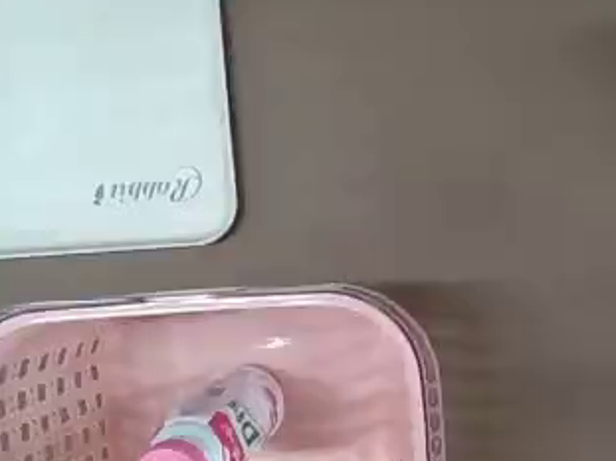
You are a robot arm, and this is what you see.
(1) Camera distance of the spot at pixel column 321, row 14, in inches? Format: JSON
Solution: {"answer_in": 24.7}
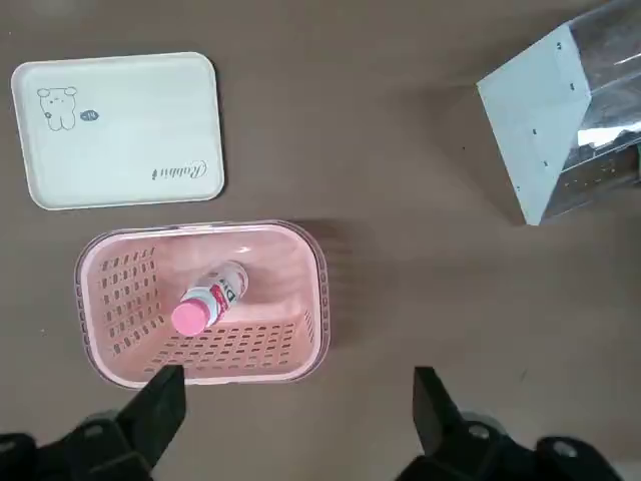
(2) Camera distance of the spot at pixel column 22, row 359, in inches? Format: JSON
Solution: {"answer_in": 25.6}
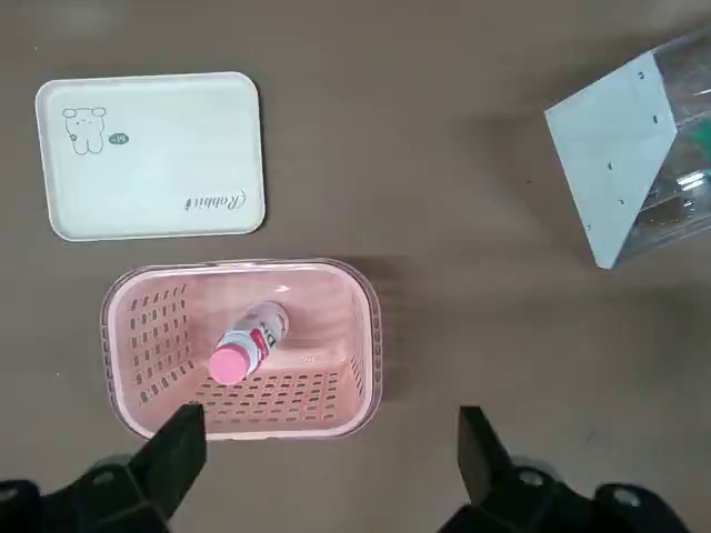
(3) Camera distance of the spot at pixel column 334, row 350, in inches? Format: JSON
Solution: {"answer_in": 25.1}
